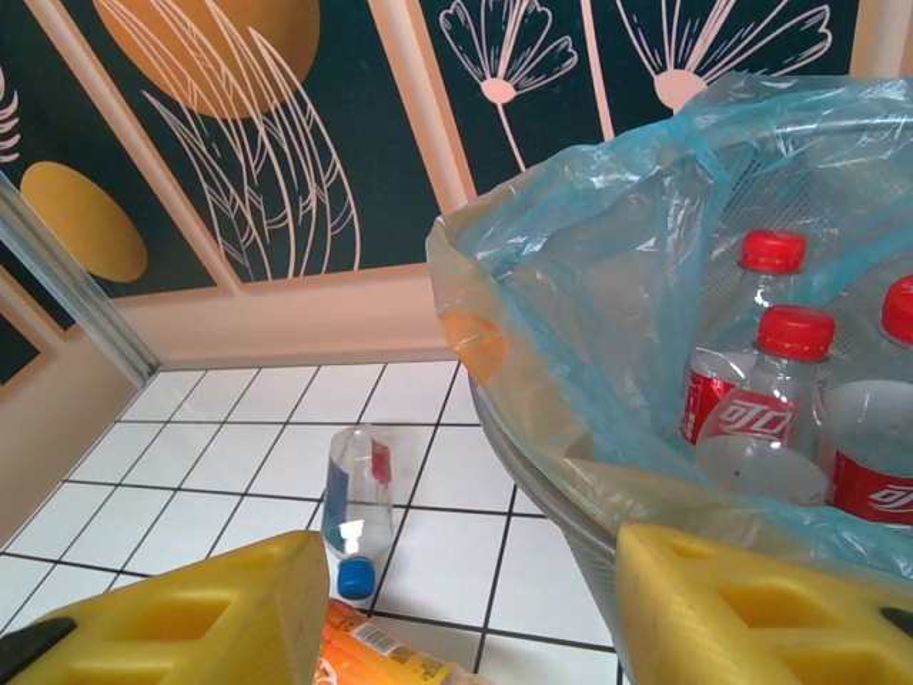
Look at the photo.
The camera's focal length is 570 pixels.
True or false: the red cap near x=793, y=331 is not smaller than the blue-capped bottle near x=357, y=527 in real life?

false

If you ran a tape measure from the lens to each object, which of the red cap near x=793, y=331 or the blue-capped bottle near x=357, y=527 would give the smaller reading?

the red cap

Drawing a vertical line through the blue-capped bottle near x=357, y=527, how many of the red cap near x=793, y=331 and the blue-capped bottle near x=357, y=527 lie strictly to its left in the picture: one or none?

none

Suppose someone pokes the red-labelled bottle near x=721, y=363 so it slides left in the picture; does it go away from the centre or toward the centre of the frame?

toward the centre

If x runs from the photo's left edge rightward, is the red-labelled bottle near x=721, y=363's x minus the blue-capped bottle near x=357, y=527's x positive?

yes

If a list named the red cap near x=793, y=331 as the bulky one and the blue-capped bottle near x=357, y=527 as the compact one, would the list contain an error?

yes

